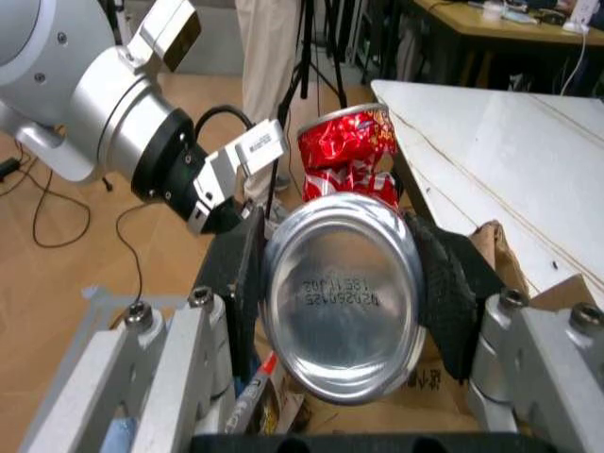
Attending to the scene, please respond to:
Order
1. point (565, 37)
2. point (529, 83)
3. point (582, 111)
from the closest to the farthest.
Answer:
point (582, 111), point (565, 37), point (529, 83)

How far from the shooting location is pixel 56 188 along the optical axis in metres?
1.47

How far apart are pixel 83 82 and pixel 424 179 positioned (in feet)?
1.36

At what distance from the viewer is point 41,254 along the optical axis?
121.6 centimetres

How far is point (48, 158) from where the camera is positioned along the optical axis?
24.1cm

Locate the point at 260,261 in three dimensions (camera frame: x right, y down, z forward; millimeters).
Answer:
(-15, 10, 118)

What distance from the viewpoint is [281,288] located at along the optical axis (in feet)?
0.38

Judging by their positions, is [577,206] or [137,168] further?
[577,206]

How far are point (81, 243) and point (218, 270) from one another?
1.47 meters

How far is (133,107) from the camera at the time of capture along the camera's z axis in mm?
235

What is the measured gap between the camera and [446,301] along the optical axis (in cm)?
9.5

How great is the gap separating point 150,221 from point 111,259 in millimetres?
207

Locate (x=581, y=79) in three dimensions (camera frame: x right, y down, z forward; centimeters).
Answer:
(147.7, -58.0, 158.1)

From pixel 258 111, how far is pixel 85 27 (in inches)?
40.59

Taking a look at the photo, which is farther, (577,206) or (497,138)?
(497,138)

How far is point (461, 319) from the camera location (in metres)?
0.09

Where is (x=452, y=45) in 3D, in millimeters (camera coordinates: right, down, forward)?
(704, -627, 1389)

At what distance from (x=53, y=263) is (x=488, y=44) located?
1951mm

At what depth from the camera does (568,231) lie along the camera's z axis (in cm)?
39.2

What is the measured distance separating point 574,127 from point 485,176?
0.33 m

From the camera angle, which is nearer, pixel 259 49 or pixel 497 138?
pixel 497 138

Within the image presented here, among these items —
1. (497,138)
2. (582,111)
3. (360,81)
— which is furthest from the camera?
(360,81)

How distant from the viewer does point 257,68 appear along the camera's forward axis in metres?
1.14
